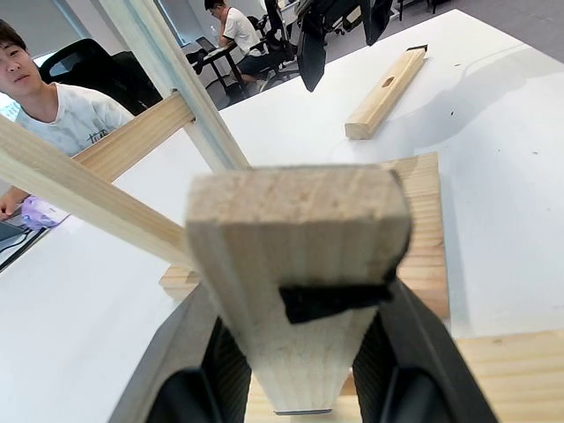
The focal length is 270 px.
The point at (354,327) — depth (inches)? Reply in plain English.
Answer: That's 2.4 in.
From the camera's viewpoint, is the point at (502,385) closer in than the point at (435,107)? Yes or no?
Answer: yes
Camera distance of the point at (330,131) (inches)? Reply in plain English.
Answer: 15.3 in.
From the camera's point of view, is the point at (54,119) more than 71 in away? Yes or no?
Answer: no
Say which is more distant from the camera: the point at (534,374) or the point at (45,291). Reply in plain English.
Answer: That would be the point at (45,291).
